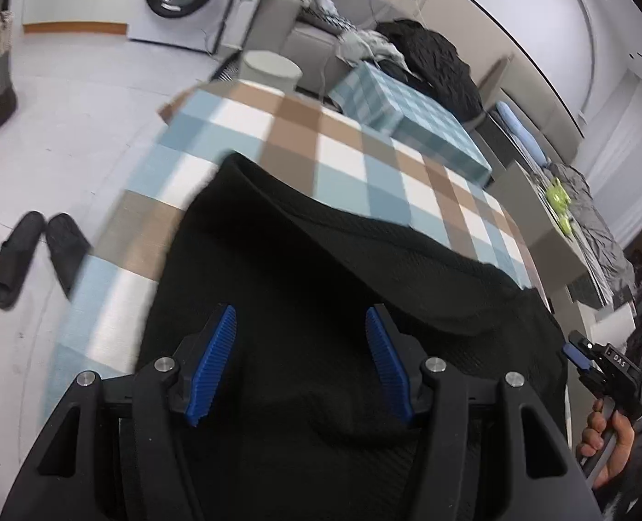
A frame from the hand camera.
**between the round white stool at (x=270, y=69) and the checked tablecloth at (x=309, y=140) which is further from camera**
The round white stool

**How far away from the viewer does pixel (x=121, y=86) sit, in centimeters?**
107.1 centimeters

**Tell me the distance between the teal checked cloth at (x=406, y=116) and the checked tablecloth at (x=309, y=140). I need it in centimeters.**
80.9 centimeters

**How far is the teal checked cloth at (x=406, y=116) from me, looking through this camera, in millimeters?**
979 millimeters

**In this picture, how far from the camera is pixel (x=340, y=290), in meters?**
0.215 meters

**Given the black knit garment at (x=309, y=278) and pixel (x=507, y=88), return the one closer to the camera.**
The black knit garment at (x=309, y=278)

